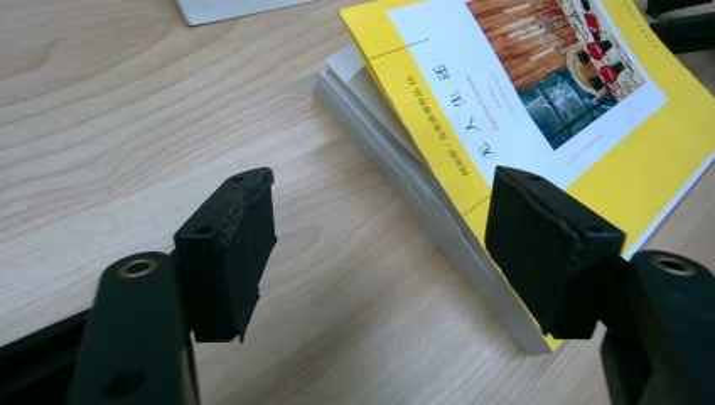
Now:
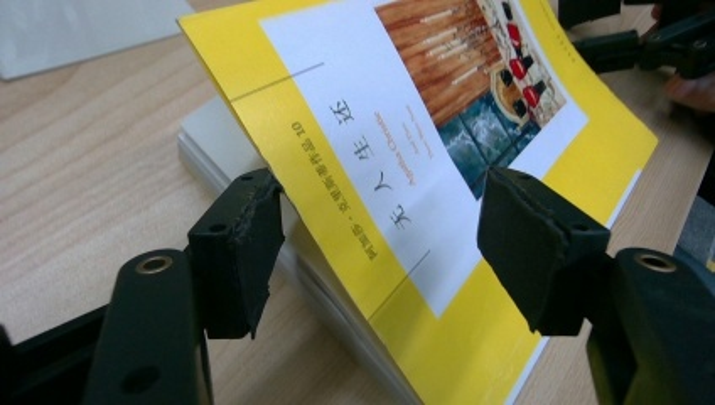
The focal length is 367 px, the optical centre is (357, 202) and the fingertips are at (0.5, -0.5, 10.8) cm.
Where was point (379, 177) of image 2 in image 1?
[469, 120]
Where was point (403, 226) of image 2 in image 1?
[489, 158]
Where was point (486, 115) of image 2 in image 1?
[562, 86]
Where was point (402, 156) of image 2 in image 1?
[487, 108]
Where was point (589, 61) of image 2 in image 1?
[672, 46]
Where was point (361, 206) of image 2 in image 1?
[456, 138]
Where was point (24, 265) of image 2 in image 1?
[209, 155]
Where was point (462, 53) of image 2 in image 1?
[540, 36]
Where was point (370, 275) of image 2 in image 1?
[462, 186]
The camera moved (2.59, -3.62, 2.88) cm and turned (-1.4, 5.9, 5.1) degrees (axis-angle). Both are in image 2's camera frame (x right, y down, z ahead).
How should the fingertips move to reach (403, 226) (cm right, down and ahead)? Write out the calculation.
Same point in image 1: (489, 158)
Lens distortion: small
Corrected for the turn = (489, 158) rotated by (1.4, -5.9, -5.1) degrees = (443, 141)
Parallax in y = 141 - 226 = -85 px
Pixels from centre = 141 - 202 = -61 px
Depth = (focal length · move down - pixels from centre · move ahead) / parallax = (367 · (-3.62) - (-61) · 2.88) / (-85) = (-1328.54 - (-175.68)) / (-85) = -1152.86 / (-85) = 13.6 cm
Right of the camera = (x - centre x) · depth / focal length = (403 - 357) · 13.6 / 367 = 1.7 cm
Down from the camera = (y - centre y) · depth / focal length = (226 - 202) · 13.6 / 367 = 0.9 cm
Offset = (right, down, depth) - fingertips = (1.7, 0.9, 13.6) - (0.5, -0.5, 10.8) = (1.2, 1.4, 2.8) cm
Would the fingertips close on that exact spot? no
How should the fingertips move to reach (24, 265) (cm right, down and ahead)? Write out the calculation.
Same point in image 1: (209, 155)
Lens distortion: small
Corrected for the turn = (209, 155) rotated by (1.4, -5.9, -5.1) degrees = (158, 159)
Parallax in x = 158 - 24 = 134 px
Pixels from centre = 158 - 357 = -199 px
Depth = (focal length · move right - pixels from centre · move ahead) / parallax = (367 · 2.59 - (-199) · 2.88) / 134 = (950.53 - (-573.12)) / 134 = 1523.65 / 134 = 11.4 cm
Right of the camera ≈ -10.5 cm
Down from the camera ≈ 2.0 cm
Offset = (right, down, depth) - fingertips = (-10.5, 2.0, 11.4) - (0.5, -0.5, 10.8) = (-11.0, 2.5, 0.6) cm
Would the fingertips close on that exact spot? no
